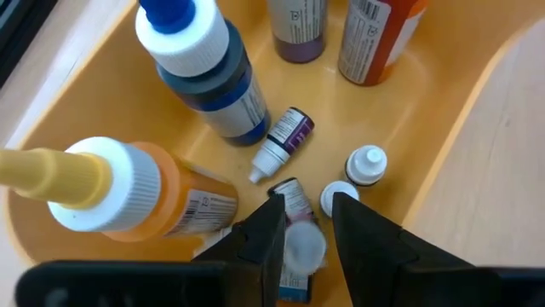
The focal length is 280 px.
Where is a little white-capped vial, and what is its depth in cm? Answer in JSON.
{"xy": [366, 165], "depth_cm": 12.3}
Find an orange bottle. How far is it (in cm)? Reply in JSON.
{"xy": [122, 190], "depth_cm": 7.5}
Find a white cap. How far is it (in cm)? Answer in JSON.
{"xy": [123, 209], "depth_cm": 7.6}
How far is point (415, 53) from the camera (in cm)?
17.1
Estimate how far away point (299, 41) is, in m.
0.16
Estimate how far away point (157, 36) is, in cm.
8.4
